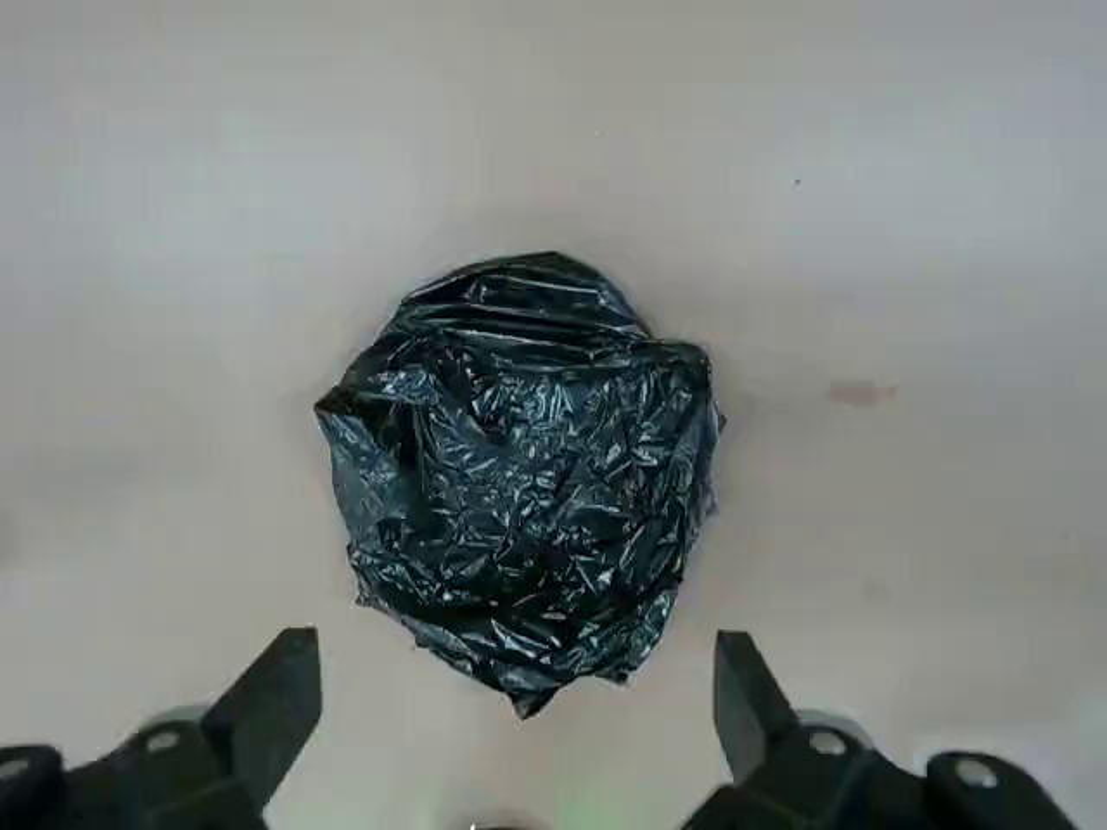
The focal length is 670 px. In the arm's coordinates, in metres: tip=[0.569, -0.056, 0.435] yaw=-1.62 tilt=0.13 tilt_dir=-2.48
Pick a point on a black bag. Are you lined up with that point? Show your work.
Black bag: pixel (521, 440)
Going straight down, the gripper lands at: (512, 374)
Error right in the image ≈ 0.007 m
Error up in the image ≈ -0.060 m
Image right, in the arm's axes = (cos(yaw), sin(yaw)) = (cos(-1.62), sin(-1.62)) = (-0.049, -0.999)
Image up, in the arm's axes = (-sin(yaw), cos(yaw)) = (0.999, -0.049)
Move = error right · image right + error up · image up = 0.007 · (-0.049, -0.999) + (-0.060) · (0.999, -0.049) = (-0.060, -0.004) m
Target = tip + move = (0.569, -0.056) + (-0.060, -0.004) = (0.509, -0.060) m
Length of the move = √((-0.060)² + (-0.004)²) = 0.060 m
Lined up (within 0.02 m)? 0.060 ≥ 0.02, so no
